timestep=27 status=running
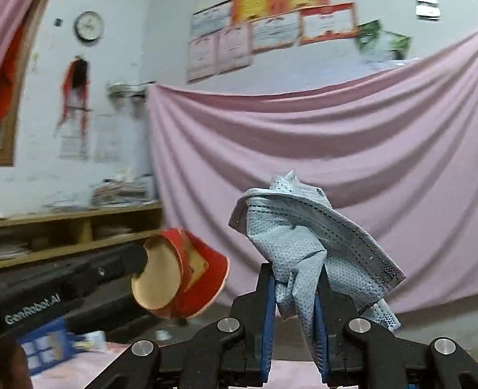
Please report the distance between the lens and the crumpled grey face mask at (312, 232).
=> 0.12 m
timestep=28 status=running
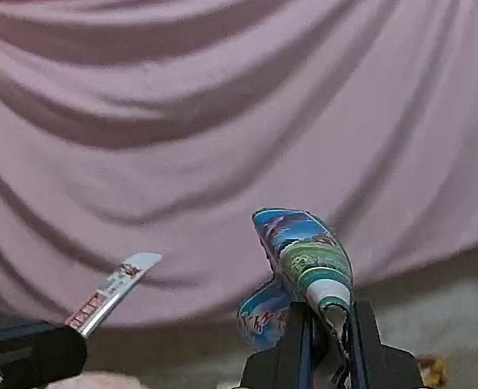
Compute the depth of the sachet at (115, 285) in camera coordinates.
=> 0.17 m
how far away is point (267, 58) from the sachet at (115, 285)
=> 0.91 m
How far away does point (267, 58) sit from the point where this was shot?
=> 1.00 m
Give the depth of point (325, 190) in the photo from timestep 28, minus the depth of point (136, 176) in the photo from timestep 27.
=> -0.50 m
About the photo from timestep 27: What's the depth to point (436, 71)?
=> 0.83 m
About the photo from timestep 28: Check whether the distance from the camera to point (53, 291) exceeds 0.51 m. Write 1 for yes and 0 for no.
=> 1
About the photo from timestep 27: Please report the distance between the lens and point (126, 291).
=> 1.56 m
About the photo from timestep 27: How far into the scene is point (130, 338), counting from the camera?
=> 1.32 m
